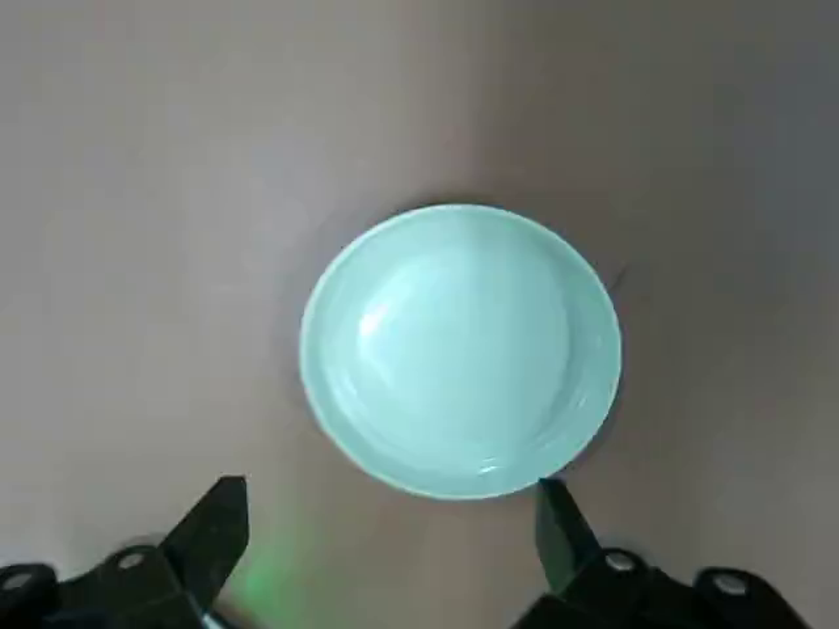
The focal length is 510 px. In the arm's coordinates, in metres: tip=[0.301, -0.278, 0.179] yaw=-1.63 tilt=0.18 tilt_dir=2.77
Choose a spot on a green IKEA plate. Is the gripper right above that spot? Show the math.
Green IKEA plate: at (462, 333)
Going straight down, the gripper lands at: (429, 318)
Error right in the picture: about 0.021 m
Error up in the picture: about -0.010 m
Picture right, in the arm's axes = (cos(yaw), sin(yaw)) = (cos(-1.63), sin(-1.63)) = (-0.059, -0.998)
Picture up, in the arm's axes = (-sin(yaw), cos(yaw)) = (0.998, -0.059)
Move = error right * picture right + error up * picture up = 0.021 * (-0.059, -0.998) + (-0.010) * (0.998, -0.059) = (-0.011, -0.020) m
Target = tip + move = (0.301, -0.278) + (-0.011, -0.020) = (0.290, -0.298) m
Distance to move = sqrt((-0.011)^2 + (-0.020)^2) = 0.023 m
Lined up (within 0.02 m)? 0.023 >= 0.02, so no
